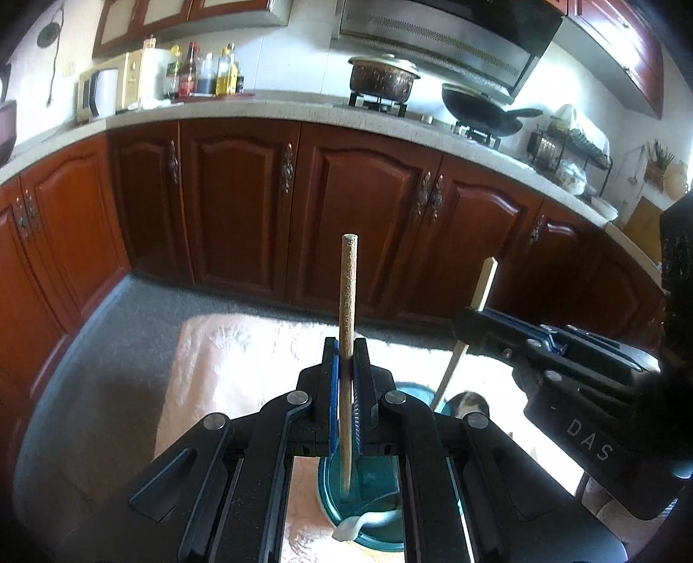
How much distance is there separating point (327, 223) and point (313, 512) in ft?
2.437

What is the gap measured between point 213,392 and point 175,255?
2.907 ft

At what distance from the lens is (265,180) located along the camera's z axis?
728mm

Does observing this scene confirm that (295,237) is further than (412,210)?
Yes

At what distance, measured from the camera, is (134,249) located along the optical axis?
2.973 ft

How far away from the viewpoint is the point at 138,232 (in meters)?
0.852

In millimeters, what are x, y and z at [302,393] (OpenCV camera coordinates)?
(-13, 36, 82)

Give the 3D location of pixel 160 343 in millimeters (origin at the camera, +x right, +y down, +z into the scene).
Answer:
(-702, 228, 840)

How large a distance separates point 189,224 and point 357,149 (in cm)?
62.8

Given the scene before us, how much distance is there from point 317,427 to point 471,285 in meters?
0.967

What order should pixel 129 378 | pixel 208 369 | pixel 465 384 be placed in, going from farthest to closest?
pixel 129 378 > pixel 465 384 > pixel 208 369

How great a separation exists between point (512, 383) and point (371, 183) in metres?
0.616

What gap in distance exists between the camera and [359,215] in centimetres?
78.6

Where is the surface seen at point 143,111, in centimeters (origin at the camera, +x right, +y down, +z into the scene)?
(-65.3, -56.4, 55.0)

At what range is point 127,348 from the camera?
2.524 ft

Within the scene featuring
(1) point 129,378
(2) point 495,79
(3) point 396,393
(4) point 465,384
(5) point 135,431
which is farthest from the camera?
(2) point 495,79

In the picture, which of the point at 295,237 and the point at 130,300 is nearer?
the point at 295,237

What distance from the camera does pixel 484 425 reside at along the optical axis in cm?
6.1

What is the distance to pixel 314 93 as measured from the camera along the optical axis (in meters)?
0.989

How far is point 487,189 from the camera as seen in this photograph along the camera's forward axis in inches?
27.11

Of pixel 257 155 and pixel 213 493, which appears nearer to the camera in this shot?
pixel 213 493

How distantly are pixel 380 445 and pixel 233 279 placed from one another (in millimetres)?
1012

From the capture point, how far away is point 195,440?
0.055m
